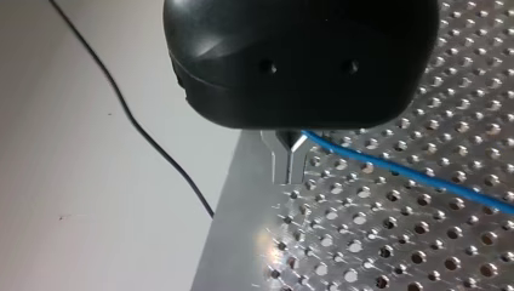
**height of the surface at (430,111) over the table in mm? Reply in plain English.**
Relative to the table, the height of the surface at (430,111) is 0 mm.

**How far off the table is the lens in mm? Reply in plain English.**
The lens's height over the table is 262 mm.

